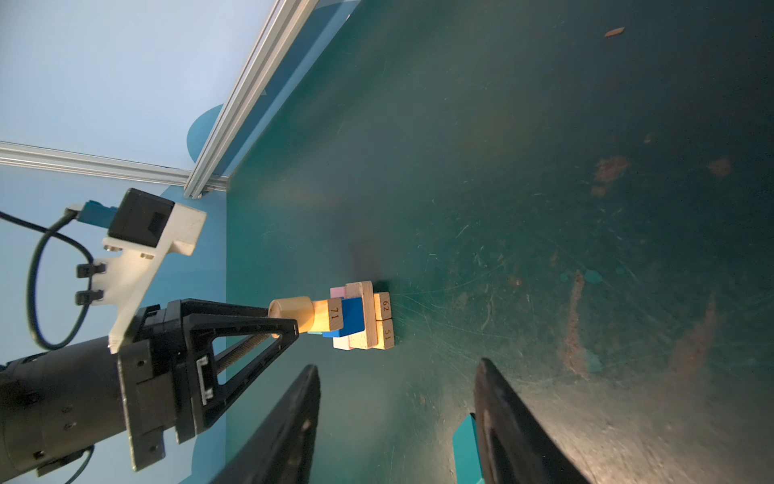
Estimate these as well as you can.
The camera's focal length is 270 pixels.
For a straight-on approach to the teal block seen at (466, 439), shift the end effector 2.3 inches to the right and 5.4 inches down.
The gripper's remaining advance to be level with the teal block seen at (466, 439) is 2.0 inches.
